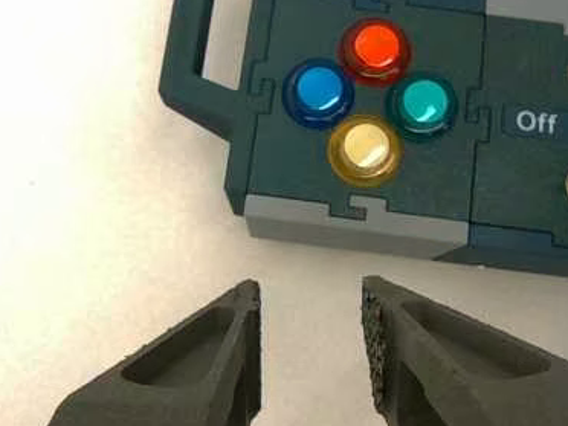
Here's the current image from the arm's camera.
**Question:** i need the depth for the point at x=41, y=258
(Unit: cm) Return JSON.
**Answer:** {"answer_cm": 37.5}

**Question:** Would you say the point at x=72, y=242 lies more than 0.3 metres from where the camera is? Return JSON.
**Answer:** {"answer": true}

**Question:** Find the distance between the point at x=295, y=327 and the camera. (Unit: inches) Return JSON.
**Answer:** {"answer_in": 14.7}

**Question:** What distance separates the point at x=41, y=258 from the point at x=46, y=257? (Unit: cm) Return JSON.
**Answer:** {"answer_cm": 0.3}

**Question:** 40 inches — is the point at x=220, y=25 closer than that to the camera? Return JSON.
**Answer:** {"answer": true}

